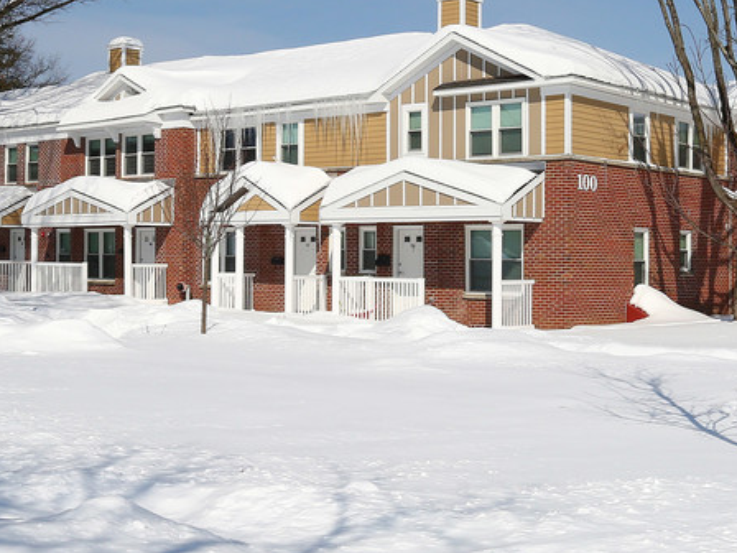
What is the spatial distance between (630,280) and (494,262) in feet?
16.2

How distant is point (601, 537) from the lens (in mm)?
7832

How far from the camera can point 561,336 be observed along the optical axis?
23800 mm

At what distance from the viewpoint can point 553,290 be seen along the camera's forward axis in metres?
28.2

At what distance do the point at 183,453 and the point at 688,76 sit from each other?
18301 millimetres

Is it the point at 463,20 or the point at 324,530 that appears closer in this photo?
the point at 324,530

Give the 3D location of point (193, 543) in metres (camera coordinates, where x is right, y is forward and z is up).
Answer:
(-0.89, 6.59, -1.37)

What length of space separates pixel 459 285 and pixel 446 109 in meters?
4.53

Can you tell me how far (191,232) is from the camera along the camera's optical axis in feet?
120

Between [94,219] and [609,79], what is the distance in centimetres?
1656

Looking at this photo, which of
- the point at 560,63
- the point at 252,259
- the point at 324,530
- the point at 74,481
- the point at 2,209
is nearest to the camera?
the point at 324,530

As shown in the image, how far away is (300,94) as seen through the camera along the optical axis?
112ft

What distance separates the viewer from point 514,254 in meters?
29.1

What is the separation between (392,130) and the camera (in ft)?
105

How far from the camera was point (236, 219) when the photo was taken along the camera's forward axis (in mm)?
32899

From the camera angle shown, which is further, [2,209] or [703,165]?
[2,209]

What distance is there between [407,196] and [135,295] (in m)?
12.5

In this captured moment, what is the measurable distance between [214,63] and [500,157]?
691 inches

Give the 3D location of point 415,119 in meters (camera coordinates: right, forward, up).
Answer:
(1.23, 31.59, 4.09)

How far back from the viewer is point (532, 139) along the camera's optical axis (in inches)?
1130

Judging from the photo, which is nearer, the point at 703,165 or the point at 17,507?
the point at 17,507

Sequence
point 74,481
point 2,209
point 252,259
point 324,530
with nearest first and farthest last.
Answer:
point 324,530 → point 74,481 → point 252,259 → point 2,209

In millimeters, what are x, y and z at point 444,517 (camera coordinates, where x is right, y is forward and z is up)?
(529, 8402, -1621)
